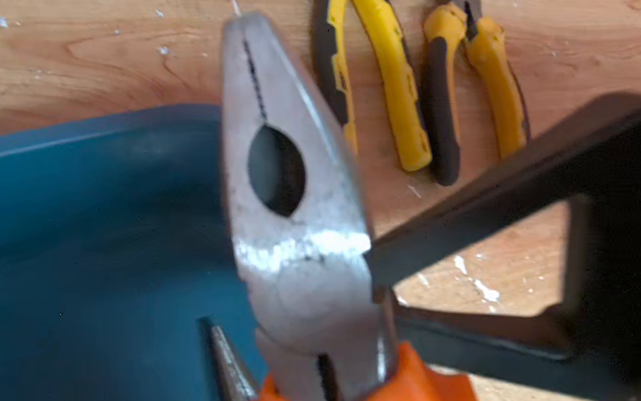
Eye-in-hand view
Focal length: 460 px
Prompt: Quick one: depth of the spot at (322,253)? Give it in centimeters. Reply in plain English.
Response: The distance between the camera and the spot at (322,253) comes out to 8.1 cm.

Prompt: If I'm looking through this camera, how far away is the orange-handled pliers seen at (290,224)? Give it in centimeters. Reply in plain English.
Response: The scene depth at the orange-handled pliers seen at (290,224) is 8.1 cm.

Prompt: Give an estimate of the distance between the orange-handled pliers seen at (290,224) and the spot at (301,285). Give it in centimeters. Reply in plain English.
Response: Going straight from the orange-handled pliers seen at (290,224) to the spot at (301,285) covers 1.0 cm.

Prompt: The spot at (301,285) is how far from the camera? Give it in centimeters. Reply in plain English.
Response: The z-distance from the camera to the spot at (301,285) is 8.2 cm.

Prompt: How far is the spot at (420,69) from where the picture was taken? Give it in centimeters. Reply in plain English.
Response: In camera coordinates, the spot at (420,69) has a depth of 29.0 cm.

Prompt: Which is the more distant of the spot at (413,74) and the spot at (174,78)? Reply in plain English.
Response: Between the spot at (413,74) and the spot at (174,78), the object deeper in the scene is the spot at (413,74).

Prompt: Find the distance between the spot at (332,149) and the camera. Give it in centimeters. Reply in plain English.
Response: The spot at (332,149) appears at a camera distance of 8.1 cm.

